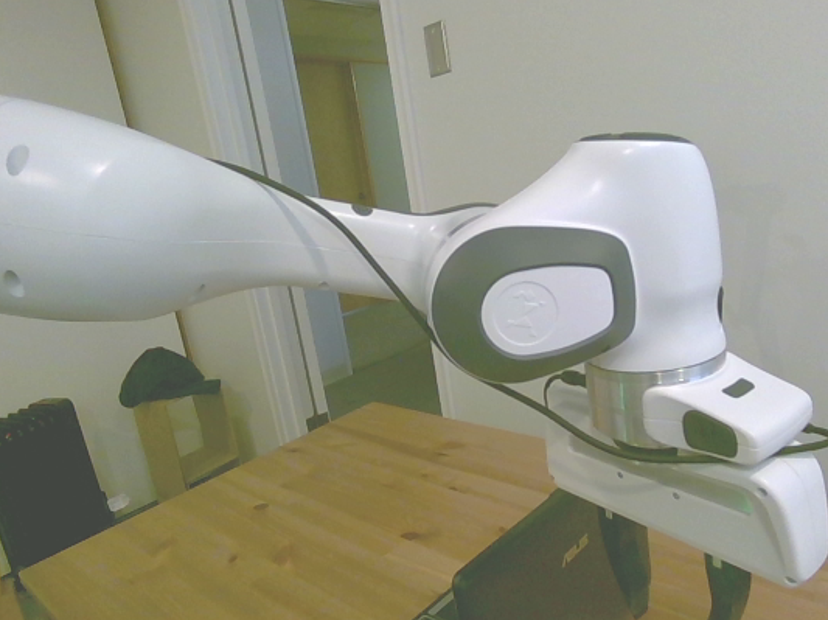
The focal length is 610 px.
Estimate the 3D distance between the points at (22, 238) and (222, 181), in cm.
10.6
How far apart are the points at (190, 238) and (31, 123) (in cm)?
8.2
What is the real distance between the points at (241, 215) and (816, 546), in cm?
36.9
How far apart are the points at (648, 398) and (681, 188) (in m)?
0.116
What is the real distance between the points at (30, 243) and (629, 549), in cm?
41.1
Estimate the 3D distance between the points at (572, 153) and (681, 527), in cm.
23.8
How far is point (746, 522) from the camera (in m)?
0.341
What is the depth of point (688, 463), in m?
0.348
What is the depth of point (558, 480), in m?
0.472
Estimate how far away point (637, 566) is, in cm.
45.4
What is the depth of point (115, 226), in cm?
28.5
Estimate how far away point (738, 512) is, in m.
0.344
